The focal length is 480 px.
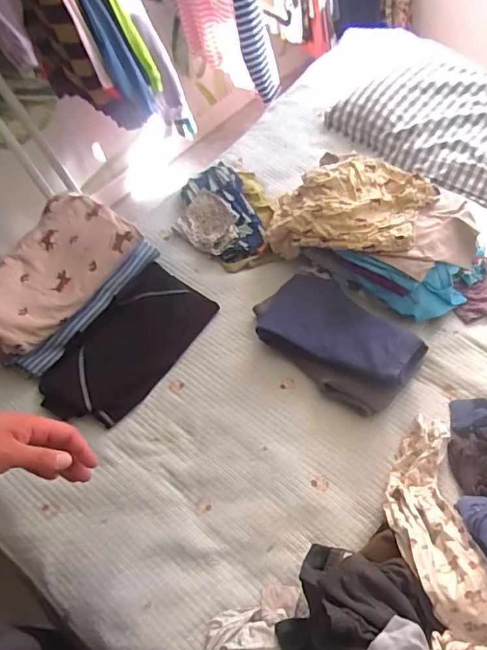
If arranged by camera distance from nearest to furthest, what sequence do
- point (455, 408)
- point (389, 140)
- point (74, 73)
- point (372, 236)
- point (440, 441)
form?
point (440, 441)
point (455, 408)
point (372, 236)
point (389, 140)
point (74, 73)

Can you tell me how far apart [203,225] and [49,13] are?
2.445 ft

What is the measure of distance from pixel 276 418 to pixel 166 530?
30.8 cm

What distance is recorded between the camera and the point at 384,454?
913 mm

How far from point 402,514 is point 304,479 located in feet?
0.735

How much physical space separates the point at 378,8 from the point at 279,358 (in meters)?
1.760

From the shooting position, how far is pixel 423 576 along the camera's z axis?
66.9 cm

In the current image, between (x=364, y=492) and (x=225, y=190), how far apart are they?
89.7 cm

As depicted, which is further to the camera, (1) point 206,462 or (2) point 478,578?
(1) point 206,462

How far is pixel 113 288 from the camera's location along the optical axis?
1.284m

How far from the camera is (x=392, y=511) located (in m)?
0.792

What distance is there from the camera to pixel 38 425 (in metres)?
0.599

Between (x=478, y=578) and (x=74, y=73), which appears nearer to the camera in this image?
(x=478, y=578)

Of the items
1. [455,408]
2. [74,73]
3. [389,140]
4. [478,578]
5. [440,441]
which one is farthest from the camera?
[74,73]

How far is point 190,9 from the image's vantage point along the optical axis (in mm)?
2102

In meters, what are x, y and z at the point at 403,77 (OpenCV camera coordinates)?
(0.500, -0.726, 1.452)

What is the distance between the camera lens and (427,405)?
97.1 cm

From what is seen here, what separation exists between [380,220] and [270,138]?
619mm

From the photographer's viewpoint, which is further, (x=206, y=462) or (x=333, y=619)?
(x=206, y=462)

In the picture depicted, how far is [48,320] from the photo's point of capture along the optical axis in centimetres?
121.4

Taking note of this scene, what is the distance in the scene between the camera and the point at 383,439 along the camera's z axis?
0.931m

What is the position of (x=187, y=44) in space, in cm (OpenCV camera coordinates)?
(-18.3, -118.9, 235.1)

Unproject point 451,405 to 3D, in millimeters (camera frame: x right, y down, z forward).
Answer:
(455, 179, 952)
